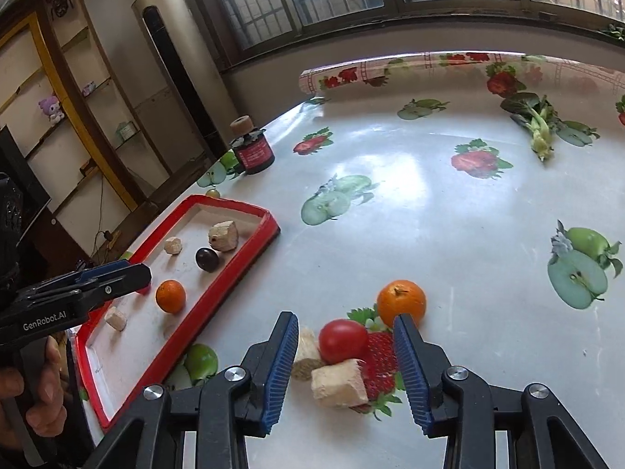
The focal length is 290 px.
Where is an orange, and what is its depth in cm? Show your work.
Location: (401, 296)
Edge pixels: (376, 305), (426, 300)
Size in pixels = √((426 − 376)² + (305 − 300)²) = 50 px
Real size ≈ 3.4 cm
Depth = focal length × real size ÷ size in pixels = 290 × 3.4 ÷ 50 = 19.7 cm
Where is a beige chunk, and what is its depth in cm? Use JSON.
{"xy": [336, 386], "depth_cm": 15.6}
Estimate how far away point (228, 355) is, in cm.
22.1
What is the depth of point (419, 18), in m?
0.913
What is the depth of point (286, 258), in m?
0.282
